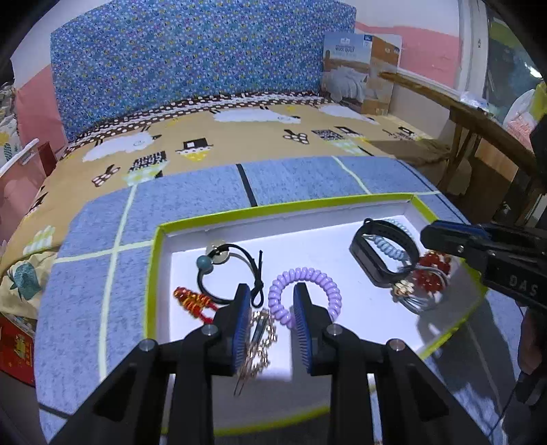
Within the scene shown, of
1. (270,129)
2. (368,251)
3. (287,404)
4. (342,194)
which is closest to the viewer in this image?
(287,404)

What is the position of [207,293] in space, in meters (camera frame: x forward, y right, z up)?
(0.144, -0.046, -0.042)

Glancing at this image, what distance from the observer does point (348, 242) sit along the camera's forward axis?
0.628 ft

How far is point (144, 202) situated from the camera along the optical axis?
8.89 inches

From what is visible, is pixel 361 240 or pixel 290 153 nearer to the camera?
pixel 361 240

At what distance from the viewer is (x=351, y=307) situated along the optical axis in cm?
14.5

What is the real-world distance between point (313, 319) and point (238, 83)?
1.307m

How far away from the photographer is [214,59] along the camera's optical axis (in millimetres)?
826

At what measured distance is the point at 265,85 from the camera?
105.6 centimetres

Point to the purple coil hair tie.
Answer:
(307, 291)

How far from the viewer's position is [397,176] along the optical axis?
0.300 m

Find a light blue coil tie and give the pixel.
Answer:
(389, 246)

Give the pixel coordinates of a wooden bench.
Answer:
(478,123)

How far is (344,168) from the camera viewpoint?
29.7 cm

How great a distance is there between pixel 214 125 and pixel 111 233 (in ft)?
1.981

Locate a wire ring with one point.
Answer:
(432, 270)

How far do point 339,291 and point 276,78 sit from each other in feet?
4.421

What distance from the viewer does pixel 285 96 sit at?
1.062 m

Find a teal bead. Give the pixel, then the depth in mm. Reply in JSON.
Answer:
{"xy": [204, 263], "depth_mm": 157}

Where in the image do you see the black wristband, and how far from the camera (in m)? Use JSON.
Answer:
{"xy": [376, 260], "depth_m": 0.156}

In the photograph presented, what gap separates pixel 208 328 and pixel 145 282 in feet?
0.362

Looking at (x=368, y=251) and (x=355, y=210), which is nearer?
(x=368, y=251)

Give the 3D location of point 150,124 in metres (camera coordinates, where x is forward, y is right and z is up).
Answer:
(0.717, -0.526, 0.486)
